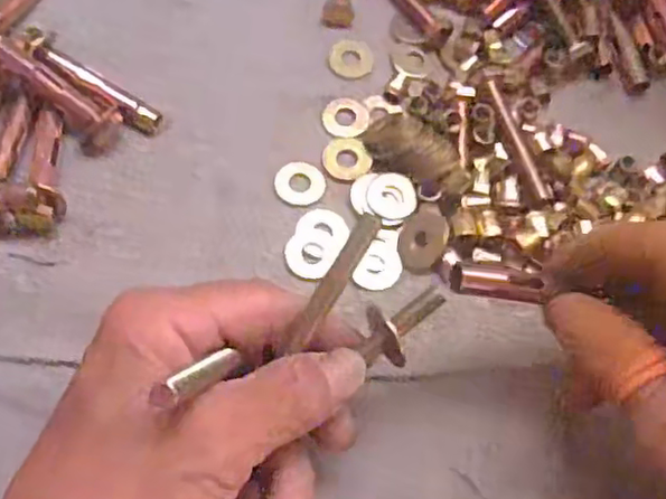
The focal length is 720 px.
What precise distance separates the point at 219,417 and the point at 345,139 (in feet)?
0.51

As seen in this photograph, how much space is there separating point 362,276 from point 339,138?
0.214ft

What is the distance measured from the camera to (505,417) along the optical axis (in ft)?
0.87

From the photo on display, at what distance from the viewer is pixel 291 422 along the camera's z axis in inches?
7.88

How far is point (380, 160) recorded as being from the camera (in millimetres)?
300

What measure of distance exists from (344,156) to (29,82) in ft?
0.42

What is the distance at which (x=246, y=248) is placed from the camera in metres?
0.28

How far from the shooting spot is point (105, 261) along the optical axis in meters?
0.27

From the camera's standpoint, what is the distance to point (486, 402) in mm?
266

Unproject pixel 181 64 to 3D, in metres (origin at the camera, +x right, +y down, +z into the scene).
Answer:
(-0.066, -0.081, 0.314)

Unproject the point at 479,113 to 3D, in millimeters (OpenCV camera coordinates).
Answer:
(61, -57, 304)

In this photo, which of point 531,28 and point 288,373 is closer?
point 288,373

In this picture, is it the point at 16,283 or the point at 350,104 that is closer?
the point at 16,283

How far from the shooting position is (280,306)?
0.715 feet

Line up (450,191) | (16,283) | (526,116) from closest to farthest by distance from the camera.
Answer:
1. (16,283)
2. (450,191)
3. (526,116)

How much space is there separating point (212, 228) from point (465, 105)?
118mm

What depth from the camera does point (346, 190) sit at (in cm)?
29.4

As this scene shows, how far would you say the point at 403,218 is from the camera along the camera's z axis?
0.29m

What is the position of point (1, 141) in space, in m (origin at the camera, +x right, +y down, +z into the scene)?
(-0.127, -0.042, 0.273)

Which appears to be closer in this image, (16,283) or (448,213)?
(16,283)

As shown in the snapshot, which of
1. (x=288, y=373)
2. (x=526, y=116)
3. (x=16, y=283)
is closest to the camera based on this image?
(x=288, y=373)

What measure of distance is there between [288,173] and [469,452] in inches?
5.09

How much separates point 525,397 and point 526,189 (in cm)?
8.3
